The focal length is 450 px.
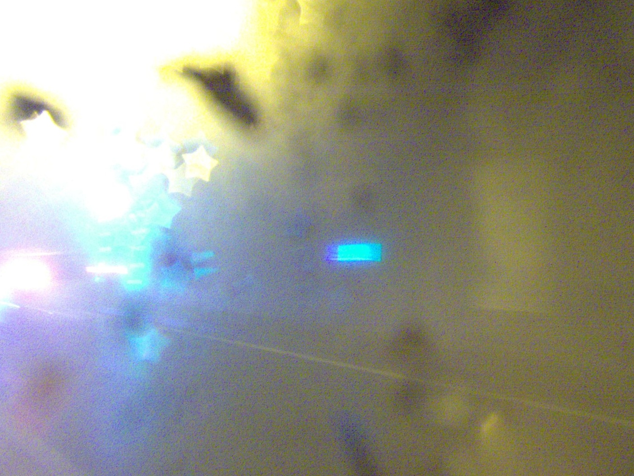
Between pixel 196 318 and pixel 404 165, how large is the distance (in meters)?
6.21

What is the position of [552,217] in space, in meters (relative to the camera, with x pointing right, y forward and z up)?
(3.06, 5.73, 0.26)

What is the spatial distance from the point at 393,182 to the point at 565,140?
8.65 ft

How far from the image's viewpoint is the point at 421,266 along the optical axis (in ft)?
23.0

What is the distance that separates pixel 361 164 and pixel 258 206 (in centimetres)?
292

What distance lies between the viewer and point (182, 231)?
39.7ft

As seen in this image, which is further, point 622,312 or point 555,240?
point 555,240

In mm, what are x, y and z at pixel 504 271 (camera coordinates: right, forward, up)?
(2597, 6127, -452)

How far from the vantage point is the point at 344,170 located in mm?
8075

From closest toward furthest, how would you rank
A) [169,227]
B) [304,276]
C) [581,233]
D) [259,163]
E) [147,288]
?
[581,233] < [147,288] < [304,276] < [259,163] < [169,227]

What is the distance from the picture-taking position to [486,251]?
6310 millimetres

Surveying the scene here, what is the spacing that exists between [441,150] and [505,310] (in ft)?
8.11

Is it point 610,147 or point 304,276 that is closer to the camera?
point 610,147

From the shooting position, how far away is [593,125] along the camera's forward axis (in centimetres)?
538

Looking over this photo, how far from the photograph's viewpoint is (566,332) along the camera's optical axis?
17.8ft

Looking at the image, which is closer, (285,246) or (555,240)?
(555,240)

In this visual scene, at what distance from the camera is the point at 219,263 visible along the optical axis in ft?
35.3

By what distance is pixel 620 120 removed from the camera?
5155 millimetres

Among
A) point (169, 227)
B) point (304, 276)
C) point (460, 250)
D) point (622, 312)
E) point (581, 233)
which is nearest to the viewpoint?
point (622, 312)

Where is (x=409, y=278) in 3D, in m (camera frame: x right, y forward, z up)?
(1.49, 7.17, -0.64)

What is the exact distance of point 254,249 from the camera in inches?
393

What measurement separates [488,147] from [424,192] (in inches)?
46.6

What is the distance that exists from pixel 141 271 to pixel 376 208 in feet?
13.3
